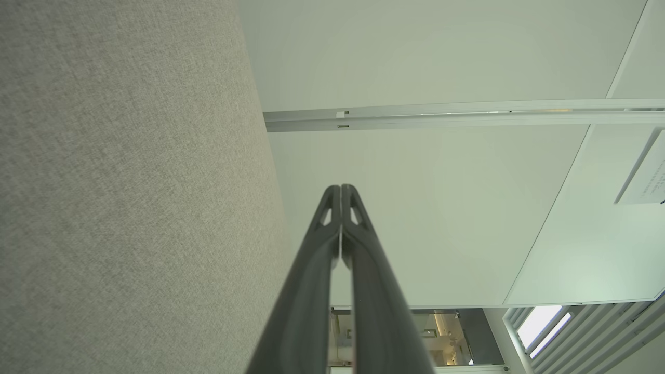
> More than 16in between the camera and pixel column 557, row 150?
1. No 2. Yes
2
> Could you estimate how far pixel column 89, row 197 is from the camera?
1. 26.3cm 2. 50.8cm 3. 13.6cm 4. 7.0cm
3
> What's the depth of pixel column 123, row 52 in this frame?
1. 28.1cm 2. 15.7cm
2
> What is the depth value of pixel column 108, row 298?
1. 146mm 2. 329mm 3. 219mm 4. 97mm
1
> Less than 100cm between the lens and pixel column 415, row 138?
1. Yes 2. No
1
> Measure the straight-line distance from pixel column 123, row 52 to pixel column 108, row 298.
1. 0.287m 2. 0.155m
2
